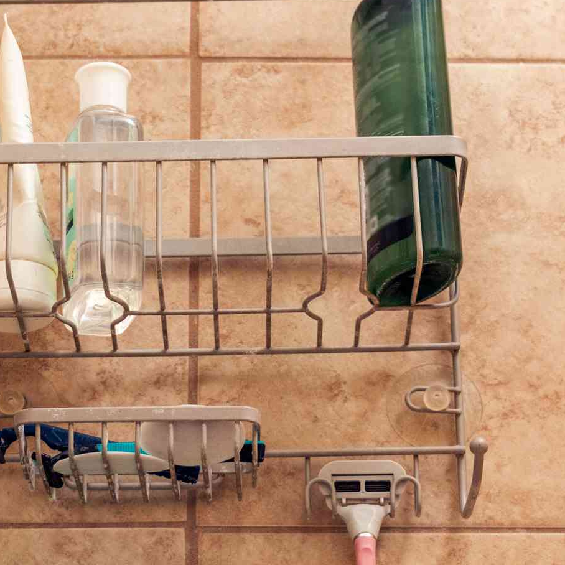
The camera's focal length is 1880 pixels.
How long is the clear plastic bottle at x=118, y=205 please in inches?
6 inches
What's the depth to the white lotion tube in inches?
42 inches
Does the clear plastic bottle at x=118, y=205 surpass 0.7 inches in width? True or false?
true
